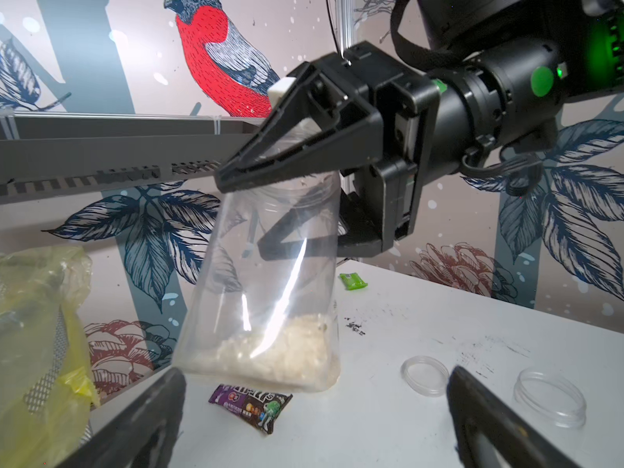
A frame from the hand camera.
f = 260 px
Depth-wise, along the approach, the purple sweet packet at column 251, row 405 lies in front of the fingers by 17.4 centimetres.
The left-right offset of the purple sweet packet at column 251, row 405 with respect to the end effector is 9.1 centimetres to the left.
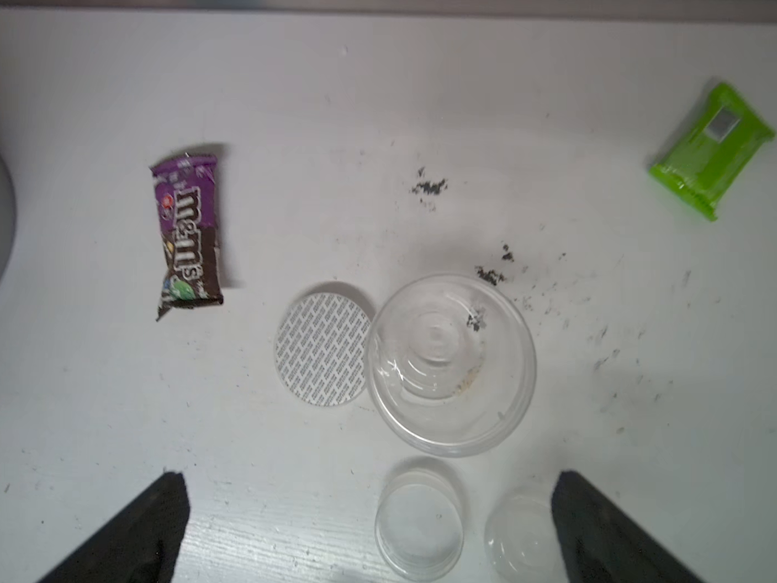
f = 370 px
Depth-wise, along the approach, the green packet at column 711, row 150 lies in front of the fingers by 22.0 centimetres.
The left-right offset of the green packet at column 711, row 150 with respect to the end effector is 24.6 centimetres to the right.
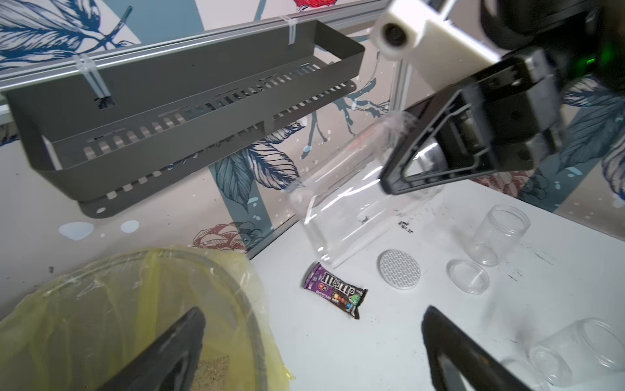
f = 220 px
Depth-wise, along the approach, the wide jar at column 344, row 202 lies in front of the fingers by 8.1 centimetres.
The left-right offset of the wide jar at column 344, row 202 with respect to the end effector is 2.5 centimetres to the right.
